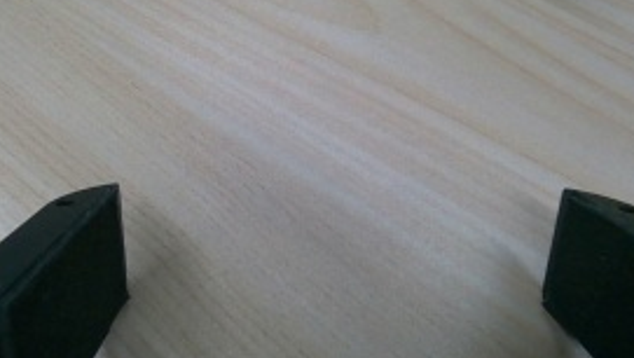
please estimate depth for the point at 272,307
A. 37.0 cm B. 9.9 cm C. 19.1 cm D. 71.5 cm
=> B
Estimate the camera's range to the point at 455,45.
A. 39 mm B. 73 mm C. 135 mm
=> C
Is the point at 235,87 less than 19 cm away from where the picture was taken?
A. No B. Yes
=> B
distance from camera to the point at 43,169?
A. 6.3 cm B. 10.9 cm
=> B
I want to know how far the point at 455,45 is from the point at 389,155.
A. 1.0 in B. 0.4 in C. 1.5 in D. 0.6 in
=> C
